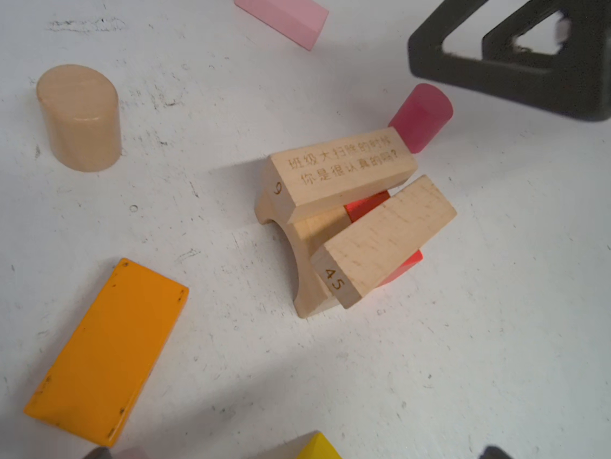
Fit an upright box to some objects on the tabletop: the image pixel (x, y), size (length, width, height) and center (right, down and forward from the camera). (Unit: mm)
wooden cylinder: [79, 105]; [29, 28, 31]; [-97, -41, 157] mm

